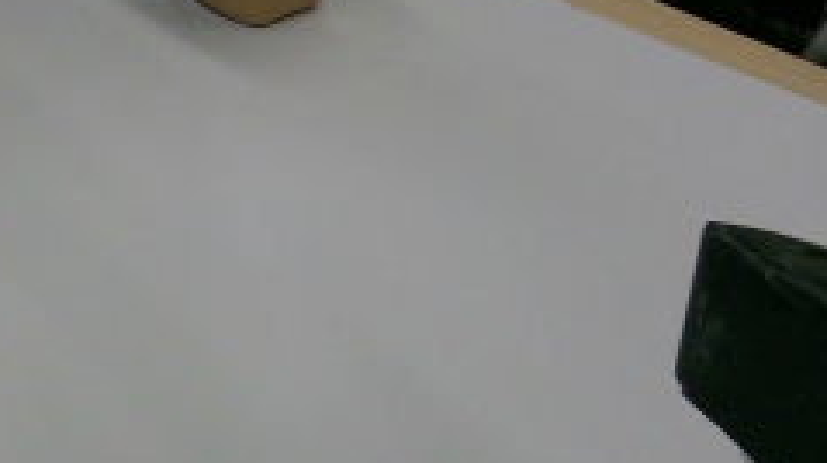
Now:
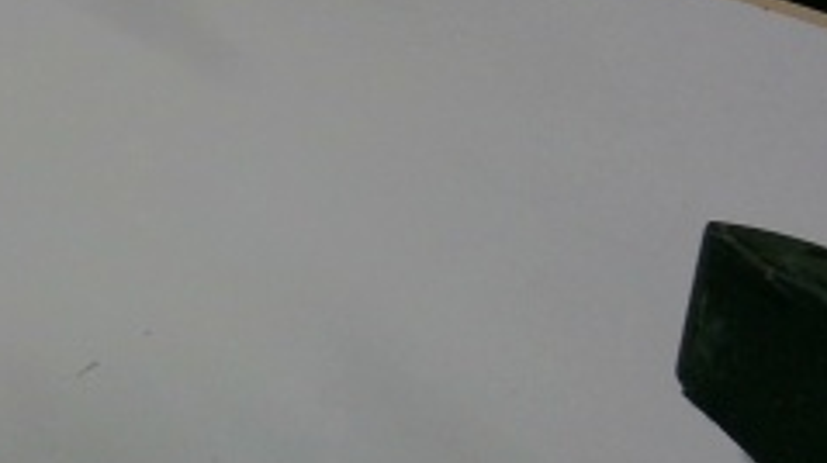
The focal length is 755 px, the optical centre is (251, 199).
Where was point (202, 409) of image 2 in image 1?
out of view
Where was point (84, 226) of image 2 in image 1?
[172, 456]
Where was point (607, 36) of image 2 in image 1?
[801, 202]
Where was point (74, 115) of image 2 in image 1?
[168, 286]
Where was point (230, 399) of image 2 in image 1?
out of view
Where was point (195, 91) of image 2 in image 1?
[308, 259]
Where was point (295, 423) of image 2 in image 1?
out of view
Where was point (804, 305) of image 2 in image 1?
on the gripper
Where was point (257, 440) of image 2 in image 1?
out of view
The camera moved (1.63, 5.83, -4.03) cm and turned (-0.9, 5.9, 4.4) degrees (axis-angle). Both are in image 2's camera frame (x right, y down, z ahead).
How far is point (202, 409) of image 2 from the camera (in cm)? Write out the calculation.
In image 1: out of view, so can't triangulate
Depth ≈ 19.0 cm
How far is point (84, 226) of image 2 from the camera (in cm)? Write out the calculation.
In image 1: (172, 456)
Lens distortion: small
Corrected for the turn = (172, 456) rotated by (0.9, -5.9, -4.4) degrees = (113, 455)
Disparity in y = 455 - 226 = 229 px
Pixels from centre = 455 - 199 = 256 px
Depth = (focal length * move down - pixels from centre * move ahead) / disparity = (755 * 5.83 - 256 * (-4.03)) / 229 = (4401.65 - (-1031.68)) / 229 = 5433.33 / 229 = 23.7 cm
